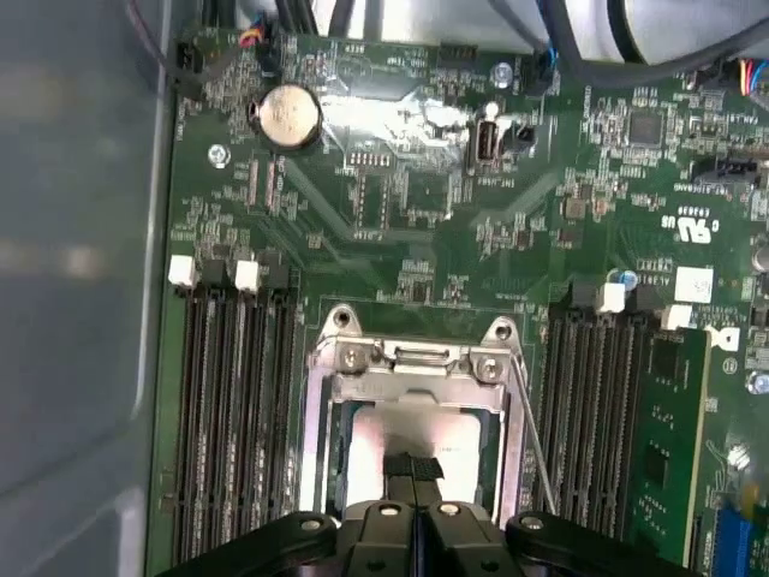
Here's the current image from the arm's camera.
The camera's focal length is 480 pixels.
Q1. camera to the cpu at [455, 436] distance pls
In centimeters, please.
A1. 16.1 cm

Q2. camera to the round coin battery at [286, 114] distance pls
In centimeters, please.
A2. 15.9 cm

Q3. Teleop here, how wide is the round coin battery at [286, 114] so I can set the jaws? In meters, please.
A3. 0.022 m

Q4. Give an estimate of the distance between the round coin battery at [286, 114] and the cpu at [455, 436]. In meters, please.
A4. 0.123 m

